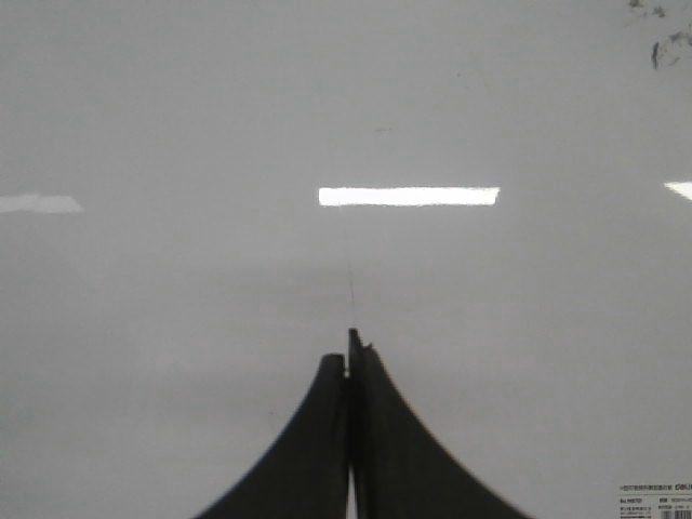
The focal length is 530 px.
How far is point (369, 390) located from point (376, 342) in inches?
8.74

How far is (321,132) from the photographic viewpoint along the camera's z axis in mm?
313

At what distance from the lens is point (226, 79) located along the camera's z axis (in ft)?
1.04

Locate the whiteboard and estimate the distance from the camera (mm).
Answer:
(162, 324), 319 mm

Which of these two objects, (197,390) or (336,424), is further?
(197,390)

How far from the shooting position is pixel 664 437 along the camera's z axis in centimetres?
30.9

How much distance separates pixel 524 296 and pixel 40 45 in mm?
329

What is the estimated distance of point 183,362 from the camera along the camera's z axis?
1.043 feet

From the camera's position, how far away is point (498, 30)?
1.005 ft

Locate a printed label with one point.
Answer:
(654, 504)

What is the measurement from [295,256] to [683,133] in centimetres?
23.2

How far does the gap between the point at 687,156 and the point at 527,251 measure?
0.10m

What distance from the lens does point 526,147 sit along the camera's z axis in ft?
1.01

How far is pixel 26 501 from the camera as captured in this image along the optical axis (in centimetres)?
32.2

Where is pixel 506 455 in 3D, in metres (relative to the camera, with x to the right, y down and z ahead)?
(0.097, 0.123, 0.317)

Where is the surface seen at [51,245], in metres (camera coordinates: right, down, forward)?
(-0.177, -0.001, 0.327)

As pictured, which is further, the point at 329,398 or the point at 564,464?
the point at 564,464

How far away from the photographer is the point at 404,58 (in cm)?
30.9
